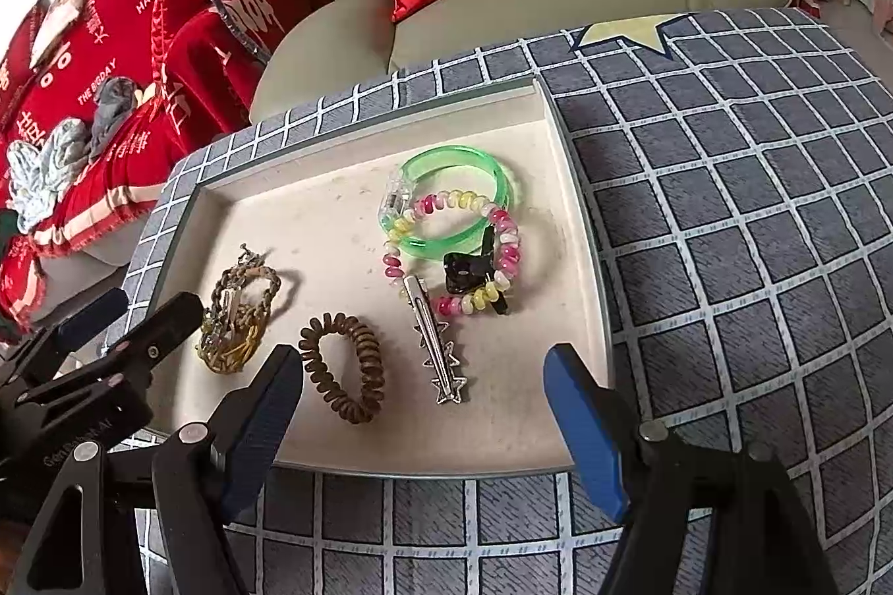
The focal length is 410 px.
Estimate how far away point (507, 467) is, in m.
0.152
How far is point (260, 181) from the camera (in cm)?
31.1
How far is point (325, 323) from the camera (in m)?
0.208
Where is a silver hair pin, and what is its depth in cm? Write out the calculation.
Position in the image: (441, 360)
Edges: (411, 275), (456, 402)
Size in pixels = sqrt((456 - 411)^2 + (402 - 275)^2) = 135 px
Physical size ≈ 6.4 cm
Depth = focal length * physical size / size in pixels = 410 * 6.4 / 135 = 19.4 cm
